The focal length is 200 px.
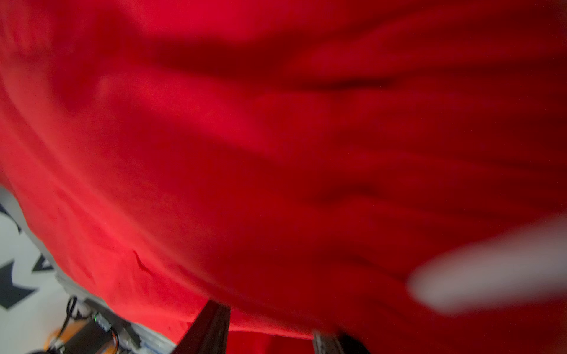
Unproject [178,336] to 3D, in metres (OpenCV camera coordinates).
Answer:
(-0.090, 0.144, 0.192)

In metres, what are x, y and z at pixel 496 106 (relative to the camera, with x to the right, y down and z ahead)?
(0.056, -0.017, 0.050)

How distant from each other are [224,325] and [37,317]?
793 mm

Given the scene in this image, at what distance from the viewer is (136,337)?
1.238ft

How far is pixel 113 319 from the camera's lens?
1.297 feet

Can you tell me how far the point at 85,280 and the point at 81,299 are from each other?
0.40 meters

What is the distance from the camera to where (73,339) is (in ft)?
1.23

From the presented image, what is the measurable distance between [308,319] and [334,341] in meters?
0.04

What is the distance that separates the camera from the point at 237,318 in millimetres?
114

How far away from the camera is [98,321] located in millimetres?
404

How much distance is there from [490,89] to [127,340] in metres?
0.58

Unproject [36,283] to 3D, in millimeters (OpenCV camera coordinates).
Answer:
(-625, 262, 525)

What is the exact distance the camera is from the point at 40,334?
52.1cm

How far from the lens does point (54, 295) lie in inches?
21.56

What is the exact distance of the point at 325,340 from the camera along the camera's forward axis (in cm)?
6.4

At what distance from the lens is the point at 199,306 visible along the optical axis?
14.0 centimetres

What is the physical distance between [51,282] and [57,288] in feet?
0.07
